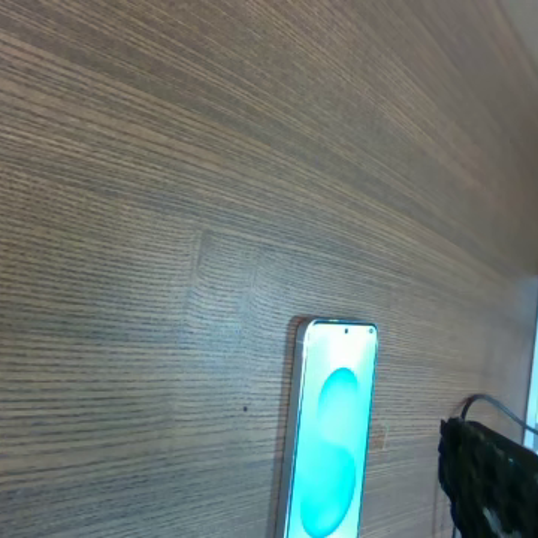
how far ahead along the gripper direction is the phone
Measure in mm. A rough figure will do. Tell me briefly. Still 149 mm.
sideways offset the phone vs gripper
Measure in mm. A rough figure will do. Tell me briefly. It comes to 62 mm right.
